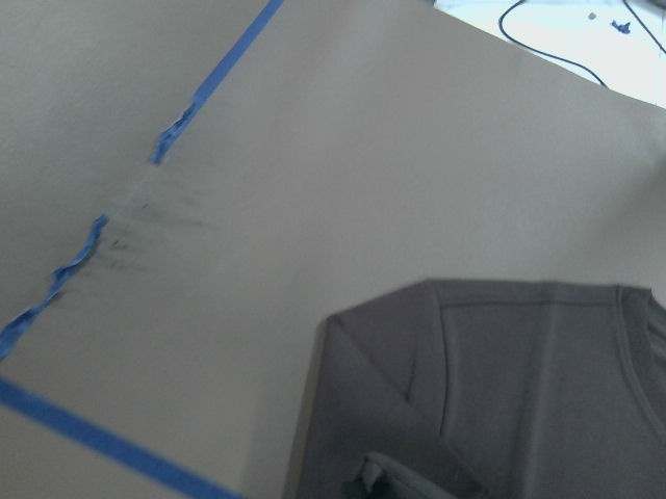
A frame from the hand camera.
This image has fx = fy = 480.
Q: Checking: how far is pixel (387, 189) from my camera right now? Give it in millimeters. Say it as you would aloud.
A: Three hundred twenty-five millimetres
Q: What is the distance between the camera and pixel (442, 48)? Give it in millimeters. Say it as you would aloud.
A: Three hundred ninety-nine millimetres
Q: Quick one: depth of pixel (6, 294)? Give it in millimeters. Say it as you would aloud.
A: Two hundred forty-nine millimetres
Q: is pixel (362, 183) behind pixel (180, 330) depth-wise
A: Yes
